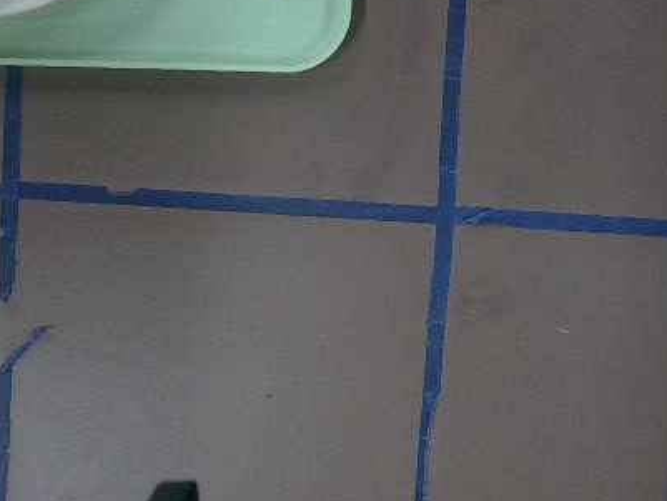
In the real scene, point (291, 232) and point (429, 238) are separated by 0.08 meters, point to point.
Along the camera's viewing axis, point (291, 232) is 0.44 meters out.
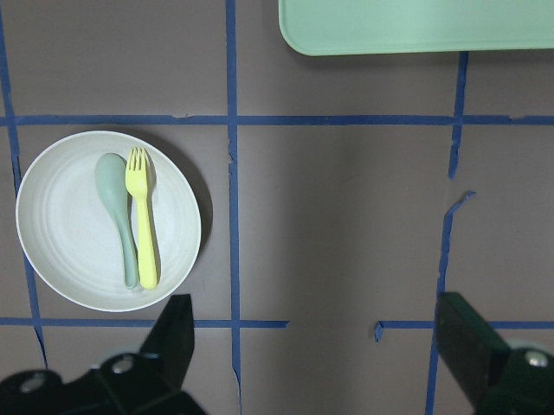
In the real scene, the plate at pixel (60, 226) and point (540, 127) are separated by 0.53 meters, point to point.
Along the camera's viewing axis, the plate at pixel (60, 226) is 0.45 meters out.
